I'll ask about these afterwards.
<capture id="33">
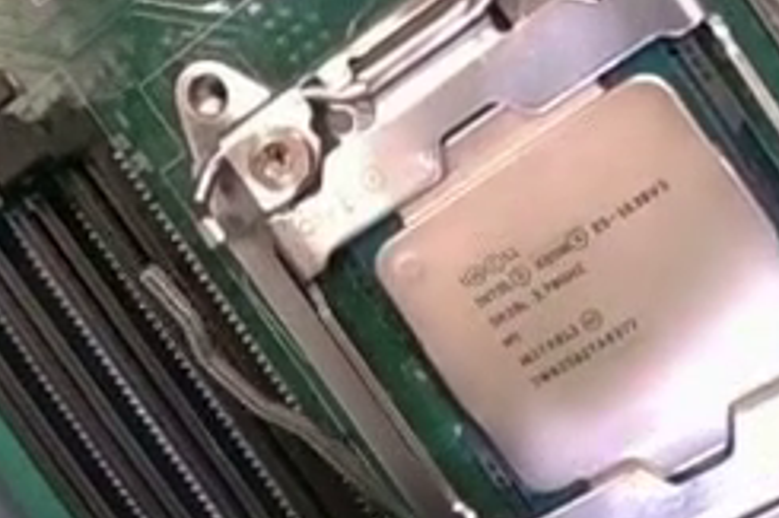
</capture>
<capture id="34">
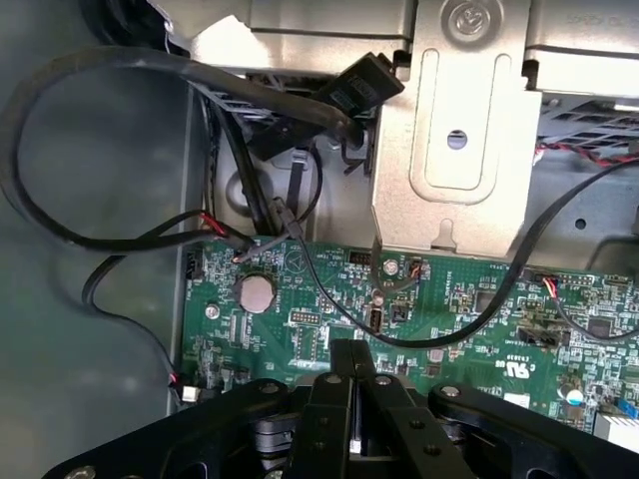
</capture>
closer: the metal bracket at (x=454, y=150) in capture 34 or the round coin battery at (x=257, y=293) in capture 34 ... the metal bracket
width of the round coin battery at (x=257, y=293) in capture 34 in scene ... 0.9 inches
